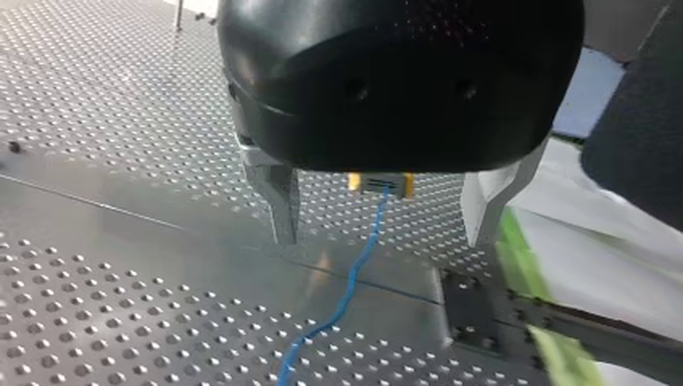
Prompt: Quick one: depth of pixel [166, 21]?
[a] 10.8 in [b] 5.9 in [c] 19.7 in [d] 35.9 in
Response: d

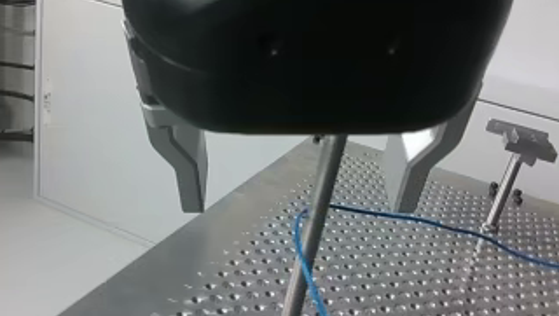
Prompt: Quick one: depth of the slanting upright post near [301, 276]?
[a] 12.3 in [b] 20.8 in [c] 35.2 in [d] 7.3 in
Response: a

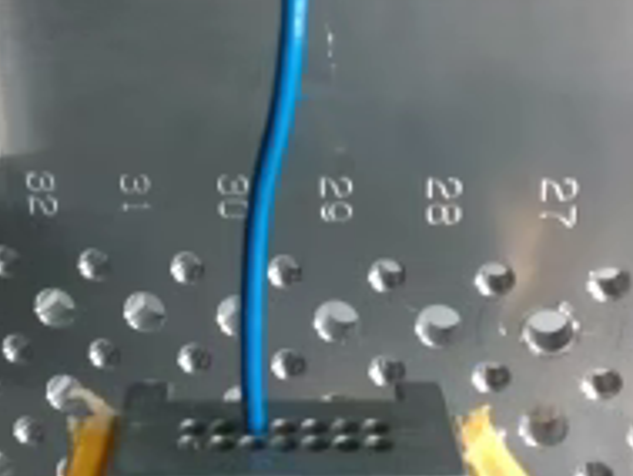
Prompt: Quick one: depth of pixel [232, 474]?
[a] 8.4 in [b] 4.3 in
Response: b

